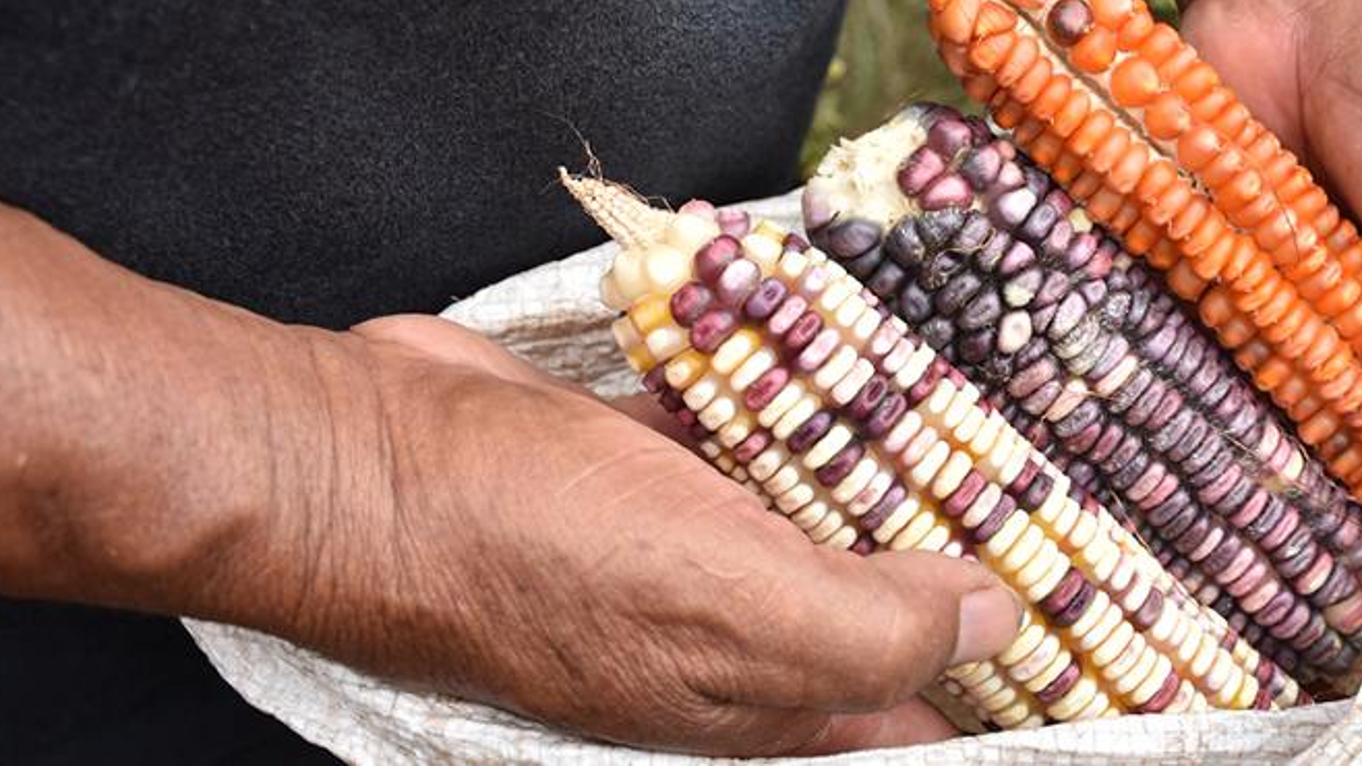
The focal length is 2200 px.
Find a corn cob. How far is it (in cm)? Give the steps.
Pixel: (905, 464)
Opposite edges: (564, 181), (1286, 704)
Size in pixels = √((1286 - 564)² + (704 - 181)²) = 892 px
Real size ≈ 18.0 cm
Depth = focal length · real size / size in pixels = 2200 · 18.0 / 892 = 44.4 cm
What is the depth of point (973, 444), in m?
0.45
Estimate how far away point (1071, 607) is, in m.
0.46
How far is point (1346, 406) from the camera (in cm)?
48.9
